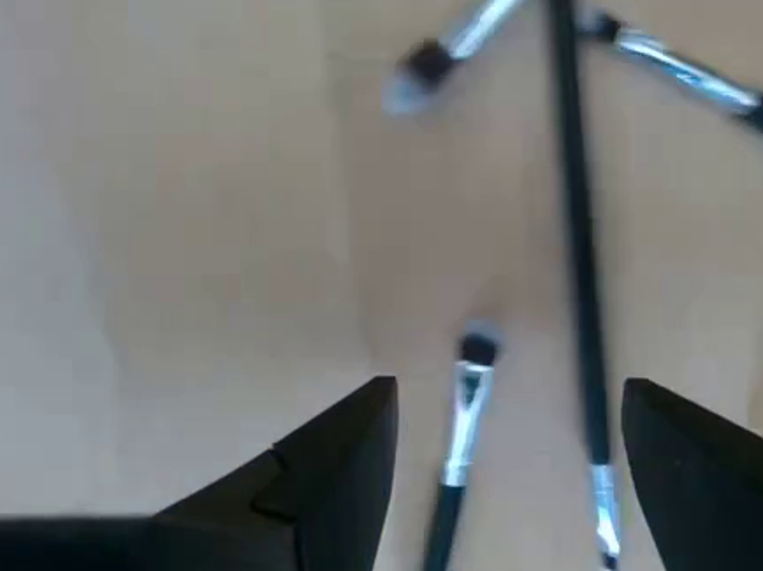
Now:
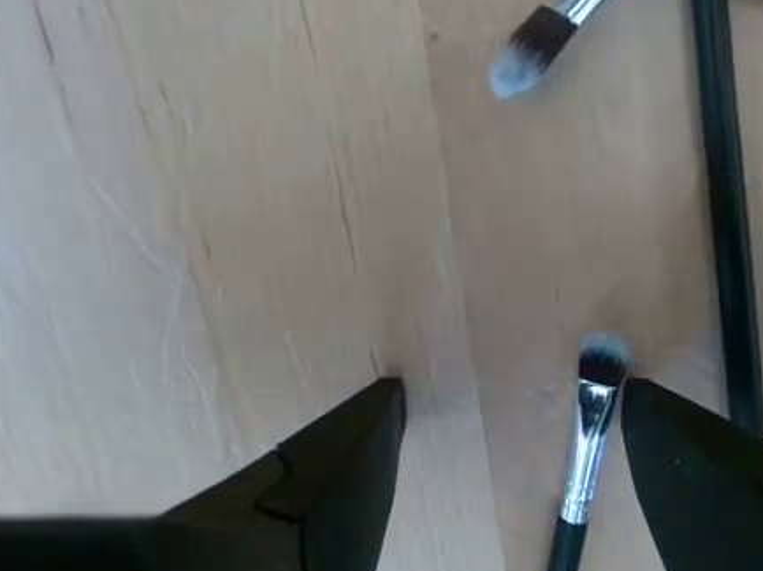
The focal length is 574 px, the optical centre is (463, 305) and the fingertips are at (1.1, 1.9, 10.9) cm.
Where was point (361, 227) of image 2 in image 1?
[260, 216]
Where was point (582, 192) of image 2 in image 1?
[462, 197]
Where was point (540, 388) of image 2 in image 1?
[422, 365]
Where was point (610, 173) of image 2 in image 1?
[486, 182]
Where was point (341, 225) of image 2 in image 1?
[237, 213]
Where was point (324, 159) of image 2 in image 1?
[221, 151]
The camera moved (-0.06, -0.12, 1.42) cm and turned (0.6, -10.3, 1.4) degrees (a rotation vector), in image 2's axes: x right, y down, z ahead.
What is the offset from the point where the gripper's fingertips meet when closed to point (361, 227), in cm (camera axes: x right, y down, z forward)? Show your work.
Match in image 1: (260, 216)
Lens distortion: small
Without the rotation = (260, 216) rotated by (-0.6, 10.3, -1.4) degrees = (369, 230)
Parallax in x = 369 − 361 = 8 px, too small to triangulate
Depth ≈ 9.3 cm
Right of the camera = (x − centre x) × depth / focal length = (361 − 463) × 9.3 / 574 = -1.7 cm
Down from the camera = (y − centre y) × depth / focal length = (227 − 305) × 9.3 / 574 = -1.3 cm
Offset = (right, down, depth) − fingertips = (-1.7, -1.3, 9.3) − (1.1, 1.9, 10.9) = (-2.8, -3.2, -1.6) cm
Is that point where the fingertips would close? no
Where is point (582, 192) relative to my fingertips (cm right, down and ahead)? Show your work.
Match in image 1: (462, 197)
Lens distortion: small
Without the rotation = (462, 197) rotated by (-0.6, 10.3, -1.4) degrees = (564, 200)
Parallax in x = 564 − 582 = -18 px
Pixels from centre = 564 − 463 = 101 px
Depth = (focal length × move right − pixels from centre × move ahead) / parallax = (574 × (-0.06) − 101 × 1.42) / (-18) = (-34.44 − 143.42) / (-18) = -177.86 / (-18) = 9.9 cm
Right of the camera = (x − centre x) × depth / focal length = (582 − 463) × 9.9 / 574 = 2.1 cm
Down from the camera = (y − centre y) × depth / focal length = (192 − 305) × 9.9 / 574 = -1.9 cm
Offset = (right, down, depth) − fingertips = (2.1, -1.9, 9.9) − (1.1, 1.9, 10.9) = (1.0, -3.8, -1.0) cm
Is that point where the fingertips would close? no
